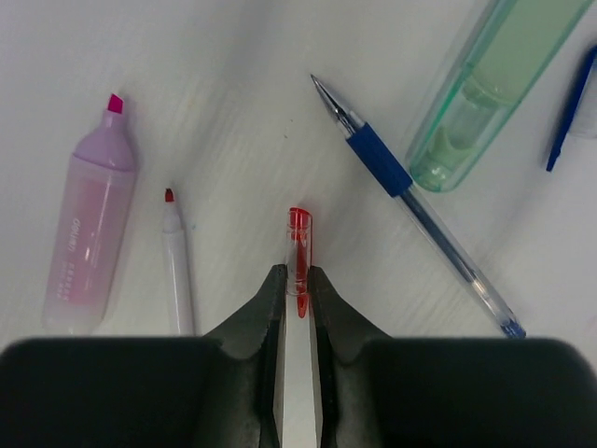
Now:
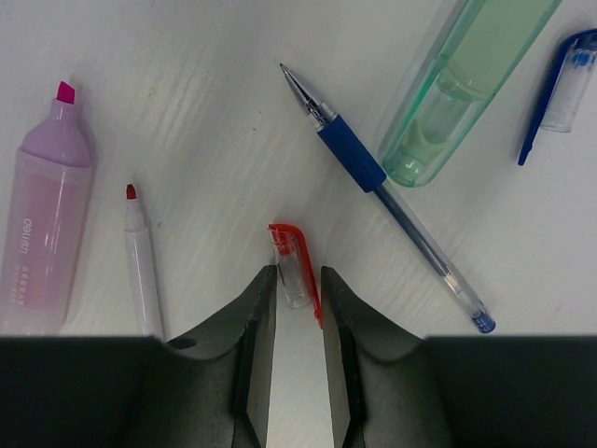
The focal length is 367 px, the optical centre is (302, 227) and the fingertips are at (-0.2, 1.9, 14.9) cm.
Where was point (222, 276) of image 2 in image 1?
[252, 277]
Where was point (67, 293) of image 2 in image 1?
[107, 290]
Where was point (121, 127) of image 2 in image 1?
[163, 135]
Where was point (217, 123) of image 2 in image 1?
[251, 131]
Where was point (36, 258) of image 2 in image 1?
[82, 255]
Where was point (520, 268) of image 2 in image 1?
[550, 276]
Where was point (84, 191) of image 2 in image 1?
[127, 194]
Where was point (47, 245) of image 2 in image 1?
[91, 244]
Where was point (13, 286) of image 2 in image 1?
[60, 281]
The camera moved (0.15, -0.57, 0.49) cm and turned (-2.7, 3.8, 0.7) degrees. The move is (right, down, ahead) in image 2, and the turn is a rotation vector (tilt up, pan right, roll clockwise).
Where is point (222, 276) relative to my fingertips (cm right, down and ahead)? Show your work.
In image 1: (252, 277)
Lens distortion: small
Without the rotation = (252, 277) rotated by (2.7, -3.8, -0.7) degrees = (228, 261)
Parallax in y = 261 - 276 = -15 px
Pixels from centre = 261 - 227 = 34 px
Depth = (focal length · move down - pixels from centre · move ahead) / parallax = (367 · (-0.57) - 34 · 0.49) / (-15) = (-209.19 - 16.66) / (-15) = -225.85 / (-15) = 15.1 cm
Right of the camera = (x - centre x) · depth / focal length = (222 - 302) · 15.1 / 367 = -3.3 cm
Down from the camera = (y - centre y) · depth / focal length = (276 - 227) · 15.1 / 367 = 2.0 cm
Offset = (right, down, depth) - fingertips = (-3.3, 2.0, 15.1) - (-0.2, 1.9, 14.9) = (-3.1, 0.1, 0.2) cm
Between the fingers? maybe
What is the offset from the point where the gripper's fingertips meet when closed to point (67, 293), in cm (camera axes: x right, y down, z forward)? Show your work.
In image 1: (107, 290)
Lens distortion: small
Without the rotation = (107, 290) rotated by (2.7, -3.8, -0.7) degrees = (77, 277)
Parallax in y = 277 - 293 = -16 px
Pixels from centre = 277 - 227 = 50 px
Depth = (focal length · move down - pixels from centre · move ahead) / parallax = (367 · (-0.57) - 50 · 0.49) / (-16) = (-209.19 - 24.5) / (-16) = -233.69 / (-16) = 14.6 cm
Right of the camera ≈ -9.5 cm
Down from the camera ≈ 2.6 cm
Offset = (right, down, depth) - fingertips = (-9.5, 2.6, 14.6) - (-0.2, 1.9, 14.9) = (-9.3, 0.7, -0.3) cm
Between the fingers? no
